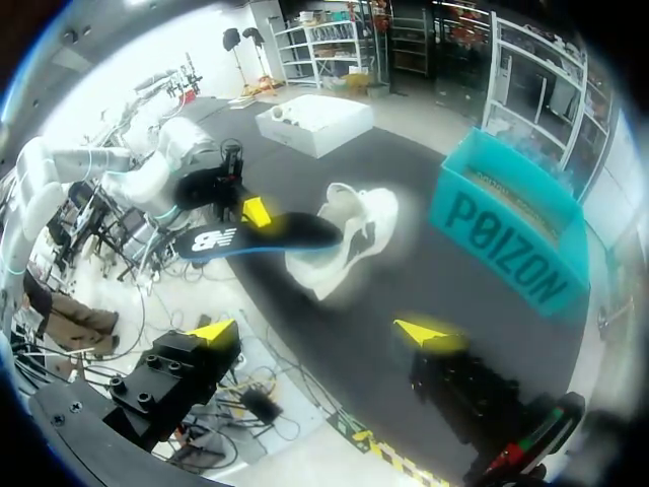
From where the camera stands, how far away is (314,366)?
1.076 feet

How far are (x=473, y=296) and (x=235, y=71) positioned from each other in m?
5.21

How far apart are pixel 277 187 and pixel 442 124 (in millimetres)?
2759

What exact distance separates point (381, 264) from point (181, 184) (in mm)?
381

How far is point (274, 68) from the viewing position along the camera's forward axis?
3.68 metres

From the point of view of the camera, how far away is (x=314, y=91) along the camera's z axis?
3.39m

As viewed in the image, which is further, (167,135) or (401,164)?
(401,164)

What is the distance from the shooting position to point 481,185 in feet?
1.55

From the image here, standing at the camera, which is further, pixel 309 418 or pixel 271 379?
pixel 271 379

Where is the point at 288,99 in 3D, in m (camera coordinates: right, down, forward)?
(-0.543, -2.744, 3.335)

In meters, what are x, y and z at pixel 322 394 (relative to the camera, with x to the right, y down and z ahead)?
(0.028, 0.727, 0.871)

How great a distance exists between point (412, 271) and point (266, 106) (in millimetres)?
1286

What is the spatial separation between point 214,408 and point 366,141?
1387mm

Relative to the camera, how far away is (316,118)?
70.9 centimetres

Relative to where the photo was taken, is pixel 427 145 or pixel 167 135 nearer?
pixel 167 135

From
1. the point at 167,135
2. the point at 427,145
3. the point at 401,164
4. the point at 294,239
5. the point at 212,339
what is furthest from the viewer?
the point at 427,145

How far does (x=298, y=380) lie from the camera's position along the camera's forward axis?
88.8 centimetres

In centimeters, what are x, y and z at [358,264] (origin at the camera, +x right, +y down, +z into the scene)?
(8.2, 3.7, 42.2)

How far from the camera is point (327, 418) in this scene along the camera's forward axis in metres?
0.79

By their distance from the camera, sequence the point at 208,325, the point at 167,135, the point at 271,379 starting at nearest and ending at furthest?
the point at 167,135 → the point at 271,379 → the point at 208,325

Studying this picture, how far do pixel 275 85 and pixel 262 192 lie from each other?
5115 mm

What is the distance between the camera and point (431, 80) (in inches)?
135.08

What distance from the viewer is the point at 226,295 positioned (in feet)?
4.23
